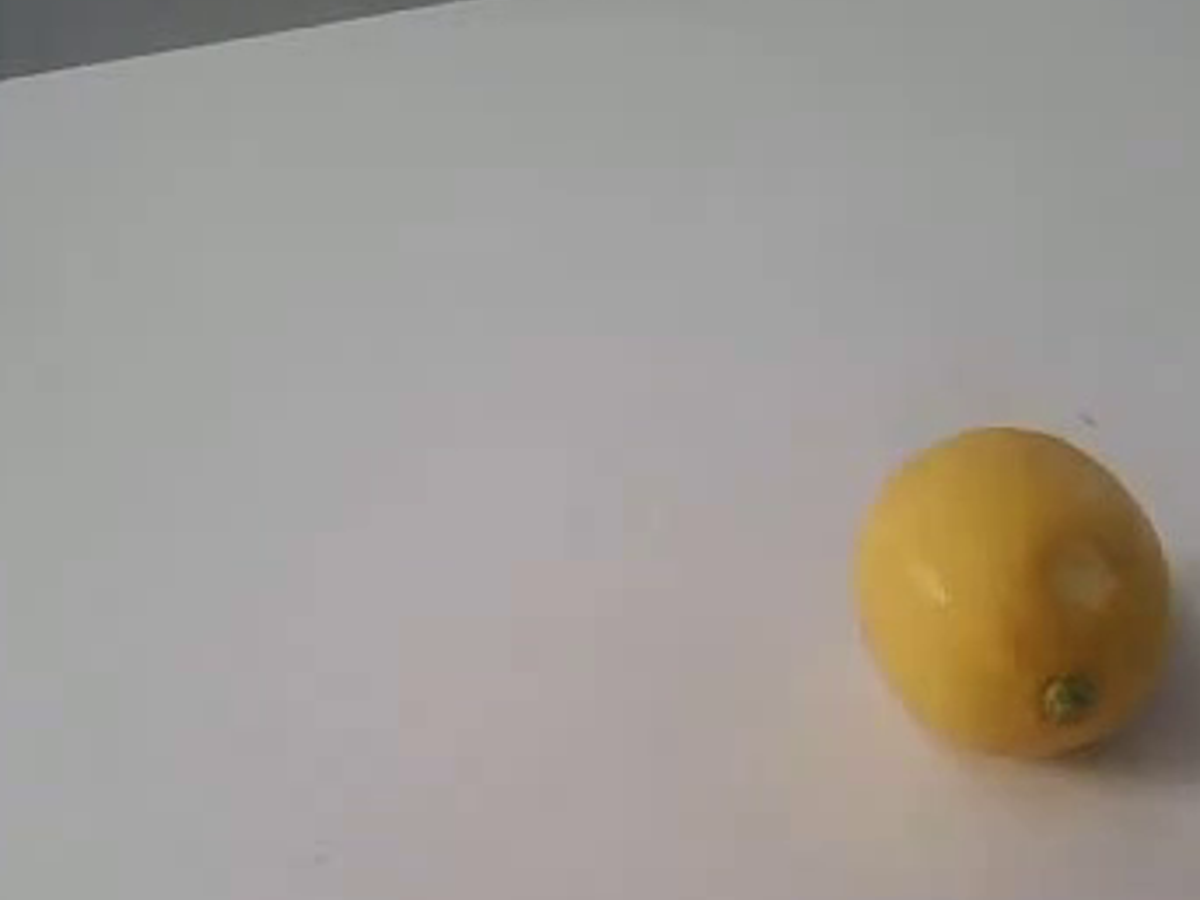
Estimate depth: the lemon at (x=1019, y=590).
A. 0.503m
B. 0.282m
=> B
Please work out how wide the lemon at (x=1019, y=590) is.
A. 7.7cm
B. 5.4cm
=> B
